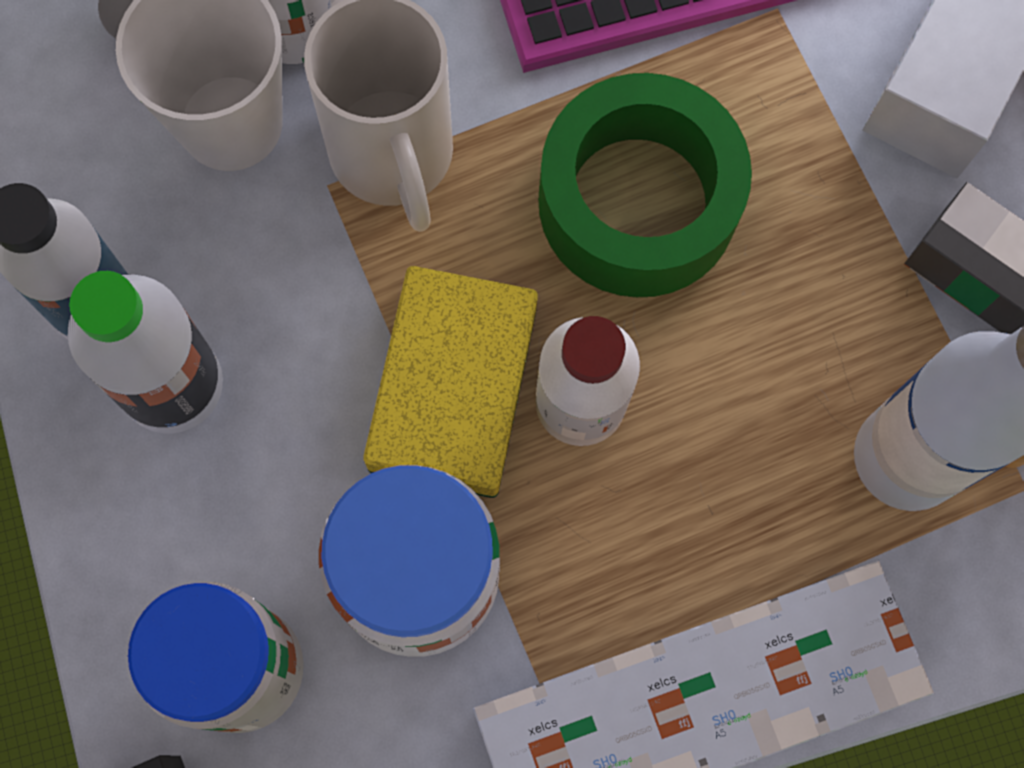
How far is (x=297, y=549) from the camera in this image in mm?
793

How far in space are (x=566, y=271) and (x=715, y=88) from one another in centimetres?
14.1

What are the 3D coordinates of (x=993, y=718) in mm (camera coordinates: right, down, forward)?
(522, 363, 1624)

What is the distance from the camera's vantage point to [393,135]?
74.9 cm

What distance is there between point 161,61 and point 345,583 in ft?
1.021

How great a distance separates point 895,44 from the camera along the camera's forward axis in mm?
870

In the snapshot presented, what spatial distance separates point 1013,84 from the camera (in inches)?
31.68

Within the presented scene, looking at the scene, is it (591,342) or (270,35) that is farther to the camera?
(270,35)

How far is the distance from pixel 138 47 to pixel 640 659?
404 millimetres

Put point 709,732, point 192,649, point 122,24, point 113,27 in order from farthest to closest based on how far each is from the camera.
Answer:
point 113,27
point 122,24
point 709,732
point 192,649

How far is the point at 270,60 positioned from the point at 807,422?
0.351m

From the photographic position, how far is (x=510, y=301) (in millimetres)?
796

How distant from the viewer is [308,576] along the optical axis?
789 mm

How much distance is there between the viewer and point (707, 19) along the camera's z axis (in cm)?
86.3

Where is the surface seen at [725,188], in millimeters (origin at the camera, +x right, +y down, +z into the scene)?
(113, -104, 794)

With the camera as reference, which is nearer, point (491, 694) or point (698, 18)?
point (491, 694)

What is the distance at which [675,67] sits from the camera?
0.864 metres
